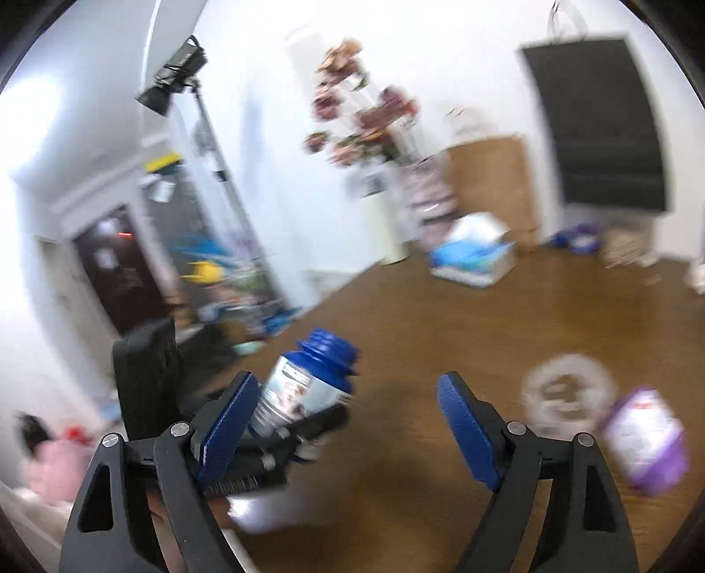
what is distance of the point at (268, 459) to the camera
(Unit: millimeters) Digits only.
129
Could you work out the distance between the point at (365, 274) and the point at (268, 459) in millimeters? Digits only.
595
Tell me how far into the scene the point at (488, 462) sits, measured from the camera. (Unit: millimeters) Digits only.
63
Figure out the depth difference between the point at (365, 274) and the closer point at (252, 441)
(Unit: millimeters) Digits only.
559
Which is at less depth: the point at (285, 215) or the point at (222, 248)?
point at (285, 215)
Depth of the point at (292, 91) from the viewer in millimeters? Digits only.
805
distance from the point at (285, 215) to the point at (222, 248) in millimeters? Digits only.
1361
